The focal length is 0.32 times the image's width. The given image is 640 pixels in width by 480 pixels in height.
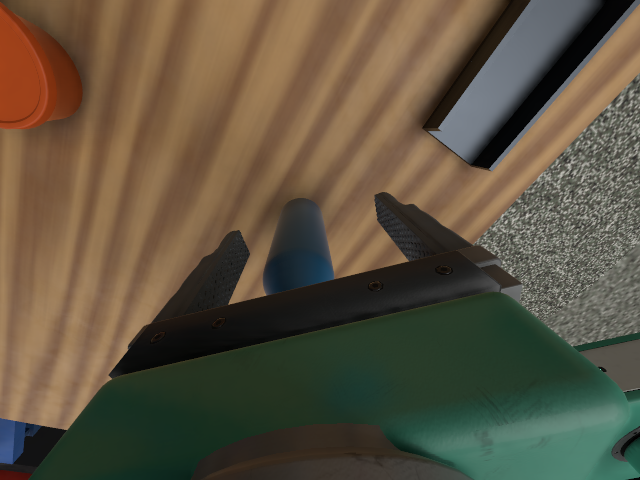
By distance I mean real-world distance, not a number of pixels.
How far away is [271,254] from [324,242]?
0.05 metres

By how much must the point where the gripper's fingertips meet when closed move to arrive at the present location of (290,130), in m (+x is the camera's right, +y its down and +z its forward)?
(-0.027, -0.119, 0.084)

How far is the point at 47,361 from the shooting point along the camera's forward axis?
415 mm

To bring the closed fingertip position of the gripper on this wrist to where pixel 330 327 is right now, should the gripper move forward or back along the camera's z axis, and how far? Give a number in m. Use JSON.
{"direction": "back", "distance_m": 0.125}

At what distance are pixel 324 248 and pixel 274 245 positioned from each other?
0.144ft

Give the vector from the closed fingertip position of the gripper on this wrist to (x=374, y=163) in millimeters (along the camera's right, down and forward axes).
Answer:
(79, -87, 107)

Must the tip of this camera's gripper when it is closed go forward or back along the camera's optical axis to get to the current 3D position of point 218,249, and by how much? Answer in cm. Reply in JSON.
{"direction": "back", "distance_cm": 3.1}

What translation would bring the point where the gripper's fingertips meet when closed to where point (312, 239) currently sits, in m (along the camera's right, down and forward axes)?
(0.002, 0.011, 0.010)

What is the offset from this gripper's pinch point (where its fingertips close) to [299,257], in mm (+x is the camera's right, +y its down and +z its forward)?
(-7, 25, -17)

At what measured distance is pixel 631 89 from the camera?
103.8cm

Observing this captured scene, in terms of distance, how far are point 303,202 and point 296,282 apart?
0.15 m

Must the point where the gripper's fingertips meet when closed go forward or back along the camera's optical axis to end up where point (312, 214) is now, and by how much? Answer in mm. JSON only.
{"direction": "forward", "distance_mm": 69}

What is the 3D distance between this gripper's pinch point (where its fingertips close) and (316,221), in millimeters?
57

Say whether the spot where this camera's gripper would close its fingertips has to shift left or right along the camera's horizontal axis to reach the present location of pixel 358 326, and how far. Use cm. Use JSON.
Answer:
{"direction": "right", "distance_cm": 1.8}

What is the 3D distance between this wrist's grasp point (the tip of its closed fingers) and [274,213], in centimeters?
14.2

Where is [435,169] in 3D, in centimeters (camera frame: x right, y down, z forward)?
(15.4, -9.4, 30.0)

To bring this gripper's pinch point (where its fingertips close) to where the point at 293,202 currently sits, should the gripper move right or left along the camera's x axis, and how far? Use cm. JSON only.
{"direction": "left", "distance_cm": 2.5}

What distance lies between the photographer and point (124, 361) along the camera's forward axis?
67 mm

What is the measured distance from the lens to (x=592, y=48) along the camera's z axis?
220 millimetres

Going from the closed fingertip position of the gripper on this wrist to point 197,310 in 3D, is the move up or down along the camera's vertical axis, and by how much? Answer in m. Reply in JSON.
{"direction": "down", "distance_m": 0.046}
